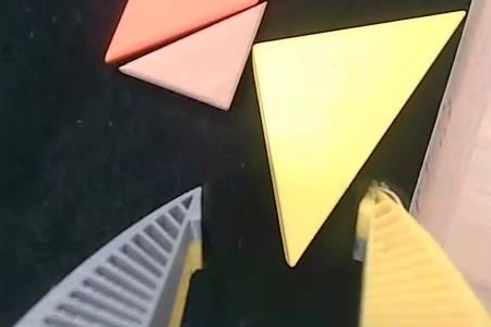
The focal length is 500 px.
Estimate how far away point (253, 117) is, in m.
0.154
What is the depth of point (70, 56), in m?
0.149
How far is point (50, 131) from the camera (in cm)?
14.9
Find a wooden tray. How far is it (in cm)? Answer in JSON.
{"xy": [472, 81], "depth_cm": 15.6}
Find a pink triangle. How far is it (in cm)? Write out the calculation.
Location: (201, 63)
Edges: (192, 34), (225, 108)
Size in the image = √((225 - 192)² + (108 - 34)²) = 81 px
True size ≈ 2.3 cm
Depth = focal length × true size / size in the image = 500 × 2.3 / 81 = 14.2 cm
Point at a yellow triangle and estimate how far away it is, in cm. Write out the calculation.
Location: (331, 113)
Edges: (252, 53), (379, 140)
Size in the image = √((379 - 252)² + (140 - 53)²) = 154 px
True size ≈ 4.6 cm
Depth = focal length × true size / size in the image = 500 × 4.6 / 154 = 14.9 cm
